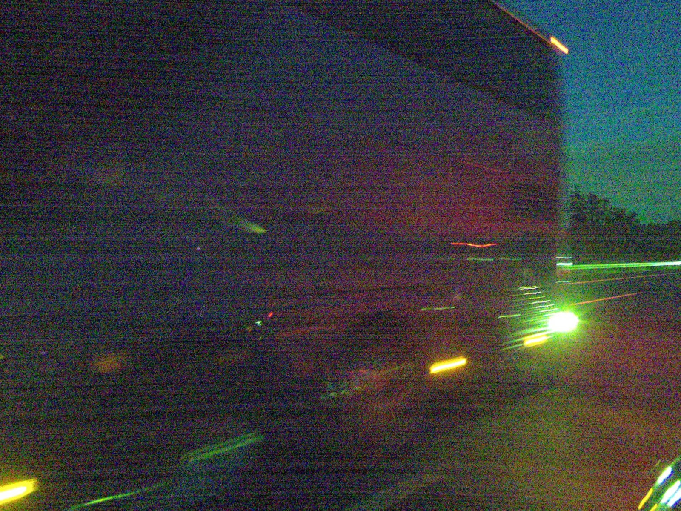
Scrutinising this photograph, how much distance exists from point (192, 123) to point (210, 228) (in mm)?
507

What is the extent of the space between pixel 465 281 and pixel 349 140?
1576 millimetres

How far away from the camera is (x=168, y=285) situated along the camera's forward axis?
2.03m

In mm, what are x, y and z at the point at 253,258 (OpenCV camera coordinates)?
(-469, 16, 2311)

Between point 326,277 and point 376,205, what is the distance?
2.04 feet

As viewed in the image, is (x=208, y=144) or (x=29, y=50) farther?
(x=208, y=144)

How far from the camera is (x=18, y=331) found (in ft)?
5.42

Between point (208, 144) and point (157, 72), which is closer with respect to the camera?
point (157, 72)

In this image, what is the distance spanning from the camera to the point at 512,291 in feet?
13.4

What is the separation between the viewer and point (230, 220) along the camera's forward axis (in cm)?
219

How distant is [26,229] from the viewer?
164cm

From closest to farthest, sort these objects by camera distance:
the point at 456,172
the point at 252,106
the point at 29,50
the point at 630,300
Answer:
the point at 29,50 < the point at 252,106 < the point at 456,172 < the point at 630,300

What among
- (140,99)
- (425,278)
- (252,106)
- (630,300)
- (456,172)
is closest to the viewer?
(140,99)

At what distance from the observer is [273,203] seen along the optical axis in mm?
2370

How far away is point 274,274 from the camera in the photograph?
7.86 ft

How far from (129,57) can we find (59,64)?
27cm

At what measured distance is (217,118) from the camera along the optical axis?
83.5 inches

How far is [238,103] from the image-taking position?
2.20 metres

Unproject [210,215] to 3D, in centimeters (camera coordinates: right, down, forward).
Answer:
(-65, -19, 211)

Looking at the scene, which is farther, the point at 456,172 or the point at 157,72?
the point at 456,172

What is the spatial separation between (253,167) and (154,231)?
0.68 metres

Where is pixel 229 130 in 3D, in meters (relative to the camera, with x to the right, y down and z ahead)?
(-0.56, -0.61, 2.13)

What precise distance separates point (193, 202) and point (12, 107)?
2.51 ft
